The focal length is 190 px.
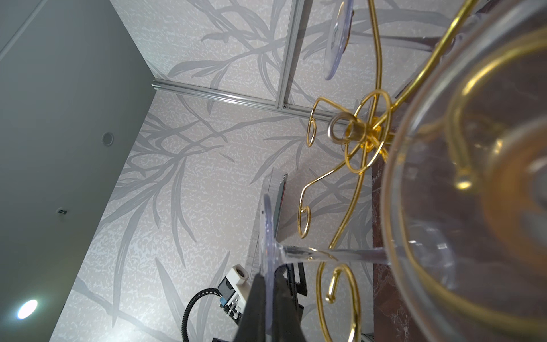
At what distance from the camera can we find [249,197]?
2.410ft

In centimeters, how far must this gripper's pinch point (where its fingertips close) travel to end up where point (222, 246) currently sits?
63.1

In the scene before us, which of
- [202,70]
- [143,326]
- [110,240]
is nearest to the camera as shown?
[143,326]

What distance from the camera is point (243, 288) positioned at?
32.8 centimetres

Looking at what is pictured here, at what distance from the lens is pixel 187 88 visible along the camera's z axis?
83.6 cm

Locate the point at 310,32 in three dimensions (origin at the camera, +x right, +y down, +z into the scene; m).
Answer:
(0.128, -0.381, 0.559)

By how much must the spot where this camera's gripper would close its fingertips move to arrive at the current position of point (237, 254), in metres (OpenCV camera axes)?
(-0.099, 0.217, 0.576)

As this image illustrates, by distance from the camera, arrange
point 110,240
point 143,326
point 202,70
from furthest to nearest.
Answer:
point 202,70, point 110,240, point 143,326

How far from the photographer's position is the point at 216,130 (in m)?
0.812

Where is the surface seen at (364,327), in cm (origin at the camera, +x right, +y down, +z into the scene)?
(31.9, 47.1, 62.4)

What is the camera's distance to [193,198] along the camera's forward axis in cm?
71.8

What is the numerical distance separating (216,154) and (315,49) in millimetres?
496

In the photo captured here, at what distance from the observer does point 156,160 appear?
2.483 ft

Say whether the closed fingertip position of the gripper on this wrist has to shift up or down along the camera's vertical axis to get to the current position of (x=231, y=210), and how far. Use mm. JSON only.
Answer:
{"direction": "down", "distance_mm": 82}

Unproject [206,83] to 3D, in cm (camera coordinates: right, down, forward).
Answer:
(-25.3, -35.3, 81.5)

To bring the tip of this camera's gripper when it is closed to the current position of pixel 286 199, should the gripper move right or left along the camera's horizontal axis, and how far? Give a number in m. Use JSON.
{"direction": "right", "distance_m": 0.079}

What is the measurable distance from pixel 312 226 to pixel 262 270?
68.1cm

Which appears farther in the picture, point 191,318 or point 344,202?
point 344,202

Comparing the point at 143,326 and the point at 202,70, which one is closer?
the point at 143,326

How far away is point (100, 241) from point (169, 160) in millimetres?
341

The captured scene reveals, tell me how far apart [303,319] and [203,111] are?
82.9 centimetres

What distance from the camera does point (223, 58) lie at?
2.266 ft

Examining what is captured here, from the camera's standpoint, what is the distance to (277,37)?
590mm

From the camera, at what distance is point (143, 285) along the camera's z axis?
62.4 centimetres

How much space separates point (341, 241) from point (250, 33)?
72.5 centimetres

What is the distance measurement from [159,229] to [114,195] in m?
0.212
